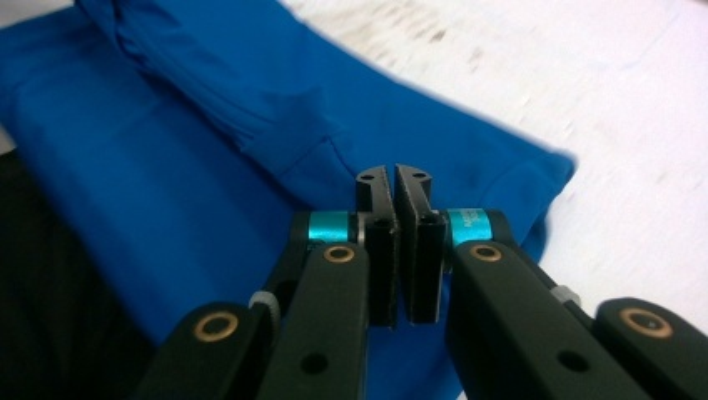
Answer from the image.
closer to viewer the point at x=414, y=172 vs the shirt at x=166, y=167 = The point at x=414, y=172.
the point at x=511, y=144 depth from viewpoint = 19cm.
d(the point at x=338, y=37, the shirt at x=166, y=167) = 15cm.
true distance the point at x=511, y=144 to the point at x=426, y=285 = 13cm.
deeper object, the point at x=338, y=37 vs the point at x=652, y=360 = The point at x=338, y=37.
